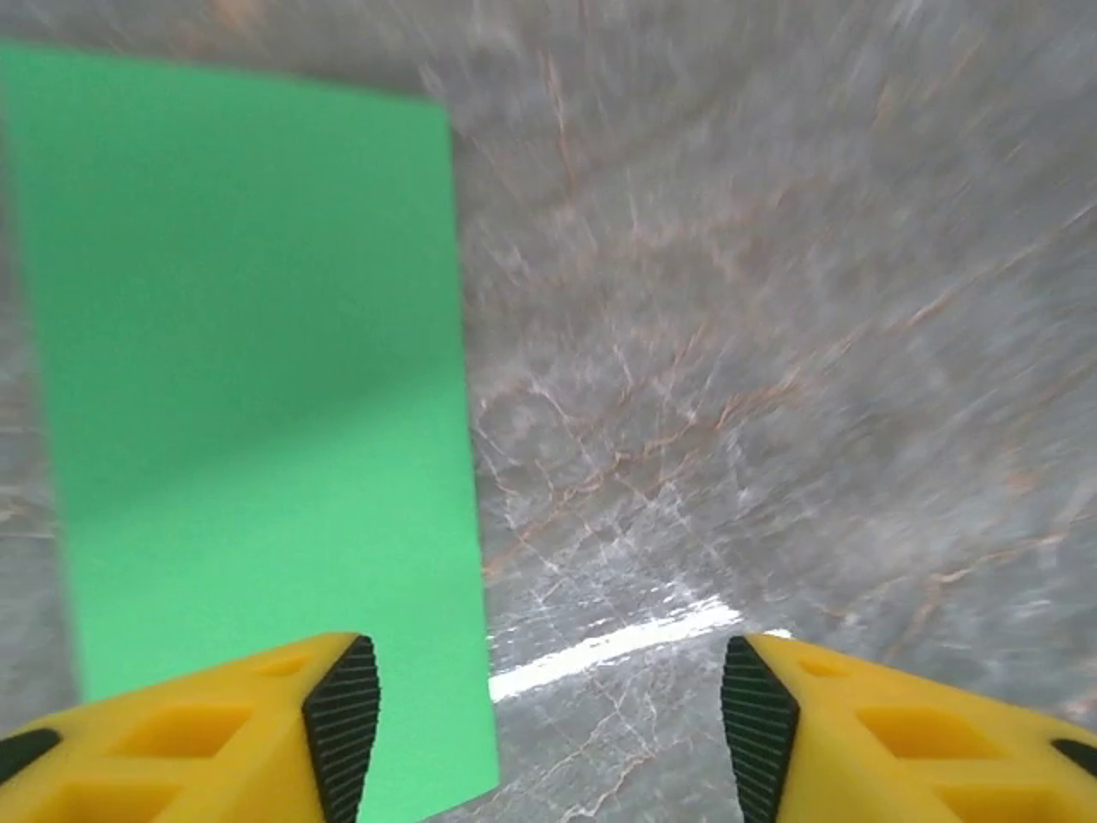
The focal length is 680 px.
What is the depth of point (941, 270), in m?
0.222
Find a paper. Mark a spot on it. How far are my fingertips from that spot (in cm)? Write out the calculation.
Where the fingertips would meet: at (548, 662), depth ≈ 9.4 cm
Paper: at (257, 429), depth ≈ 18.0 cm
Ahead = object depth - fingertip depth = 18.0 - 9.4 = 8.6 cm
Right of the fingertips ≈ -7.7 cm
Down from the fingertips ≈ -3.0 cm
Total distance = √(ahead² + right² + down²) = √(8.6² + (-7.7)² + (-3.0)²) = 11.9 cm
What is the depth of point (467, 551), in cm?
19.5
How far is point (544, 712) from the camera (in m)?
0.206
